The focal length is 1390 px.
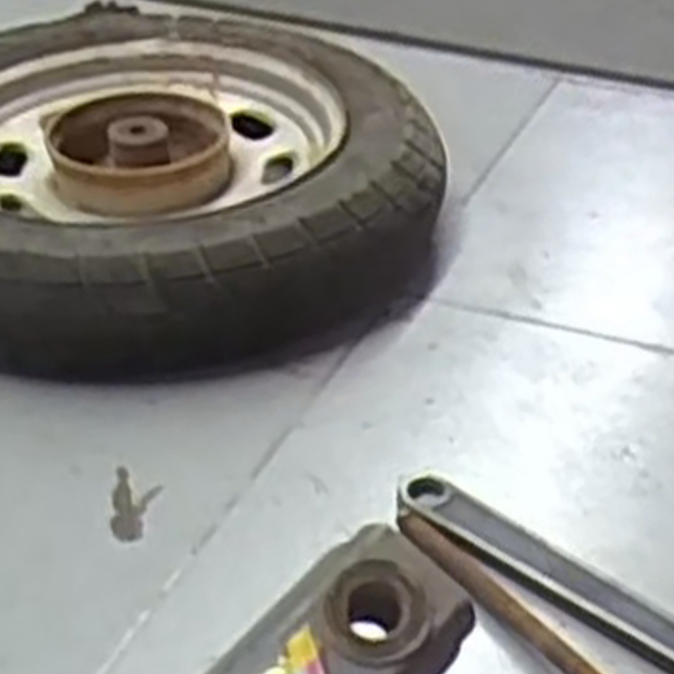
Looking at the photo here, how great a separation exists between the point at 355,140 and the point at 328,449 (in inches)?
9.81

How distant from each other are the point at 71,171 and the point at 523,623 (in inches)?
18.62

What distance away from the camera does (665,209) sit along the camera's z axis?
1015mm

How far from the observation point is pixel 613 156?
1.096 m

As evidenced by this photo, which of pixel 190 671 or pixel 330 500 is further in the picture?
pixel 330 500

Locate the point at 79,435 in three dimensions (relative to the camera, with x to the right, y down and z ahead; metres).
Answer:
(-0.144, 0.056, 0.800)

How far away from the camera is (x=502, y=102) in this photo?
1.171 m

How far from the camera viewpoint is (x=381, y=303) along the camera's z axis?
0.896 m

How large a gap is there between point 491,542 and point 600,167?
0.461 meters

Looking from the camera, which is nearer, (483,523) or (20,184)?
(483,523)

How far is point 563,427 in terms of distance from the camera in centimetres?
78.6

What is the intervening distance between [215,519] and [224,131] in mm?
369

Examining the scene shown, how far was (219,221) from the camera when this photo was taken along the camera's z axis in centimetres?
85.3

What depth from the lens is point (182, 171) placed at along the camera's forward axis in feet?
3.142

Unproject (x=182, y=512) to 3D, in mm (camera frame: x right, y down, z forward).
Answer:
(-81, 93, 737)

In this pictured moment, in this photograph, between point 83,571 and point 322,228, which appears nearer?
point 83,571

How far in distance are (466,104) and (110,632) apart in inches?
24.40

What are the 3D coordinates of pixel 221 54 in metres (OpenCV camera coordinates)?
(-0.087, -0.214, 1.098)

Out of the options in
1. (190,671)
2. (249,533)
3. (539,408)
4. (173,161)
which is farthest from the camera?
(173,161)

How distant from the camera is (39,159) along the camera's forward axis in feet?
3.374

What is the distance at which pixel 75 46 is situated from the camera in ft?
3.696

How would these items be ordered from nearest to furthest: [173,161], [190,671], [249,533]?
[190,671]
[249,533]
[173,161]

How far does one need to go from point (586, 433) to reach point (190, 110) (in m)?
0.419
